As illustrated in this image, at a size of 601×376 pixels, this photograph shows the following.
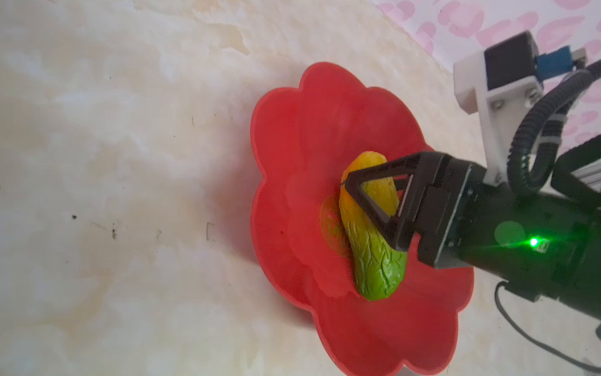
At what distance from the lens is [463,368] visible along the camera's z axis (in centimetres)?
33.4

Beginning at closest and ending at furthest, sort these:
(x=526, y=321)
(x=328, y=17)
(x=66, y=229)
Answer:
(x=66, y=229), (x=328, y=17), (x=526, y=321)

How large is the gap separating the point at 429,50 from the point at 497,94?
1.368 feet

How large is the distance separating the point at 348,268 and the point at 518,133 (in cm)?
16.4

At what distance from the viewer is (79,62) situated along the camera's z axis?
0.709 feet

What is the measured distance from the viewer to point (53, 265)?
166 millimetres

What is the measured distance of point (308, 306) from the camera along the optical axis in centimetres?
19.3

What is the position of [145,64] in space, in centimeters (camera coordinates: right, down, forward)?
(-12.0, -8.8, 24.5)

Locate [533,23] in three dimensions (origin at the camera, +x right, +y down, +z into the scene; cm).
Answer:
(36.6, -23.8, 53.8)

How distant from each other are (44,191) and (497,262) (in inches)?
10.69

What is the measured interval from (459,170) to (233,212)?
158 mm

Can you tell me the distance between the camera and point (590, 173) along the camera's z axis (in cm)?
18.5

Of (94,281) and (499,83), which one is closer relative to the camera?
(94,281)

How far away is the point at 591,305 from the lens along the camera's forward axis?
0.527ft

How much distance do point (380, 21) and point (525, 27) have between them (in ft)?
0.816

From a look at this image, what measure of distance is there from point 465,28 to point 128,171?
1.853 ft

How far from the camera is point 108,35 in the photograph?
0.236 m

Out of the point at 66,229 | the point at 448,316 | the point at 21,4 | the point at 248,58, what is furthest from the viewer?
the point at 248,58

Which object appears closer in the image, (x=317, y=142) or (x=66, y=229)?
(x=66, y=229)

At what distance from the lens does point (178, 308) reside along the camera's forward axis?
0.195 m

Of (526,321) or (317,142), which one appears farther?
(526,321)

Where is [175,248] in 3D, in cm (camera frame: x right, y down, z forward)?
(-8.6, 4.0, 20.7)

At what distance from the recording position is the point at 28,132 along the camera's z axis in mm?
184
